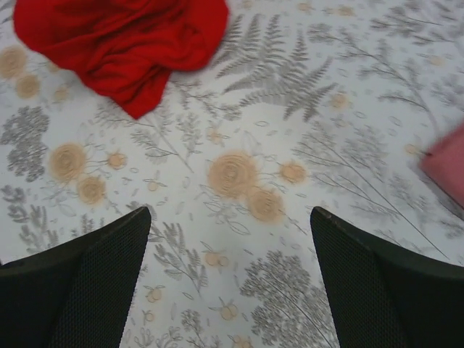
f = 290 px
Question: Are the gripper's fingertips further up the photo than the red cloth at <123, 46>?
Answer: No.

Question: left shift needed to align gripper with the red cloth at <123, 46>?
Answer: yes

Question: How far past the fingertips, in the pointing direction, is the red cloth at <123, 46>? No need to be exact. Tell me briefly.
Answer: About 178 millimeters, forward only.

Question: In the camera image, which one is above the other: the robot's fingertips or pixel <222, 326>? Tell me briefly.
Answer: In the camera image, the robot's fingertips are above pixel <222, 326>.

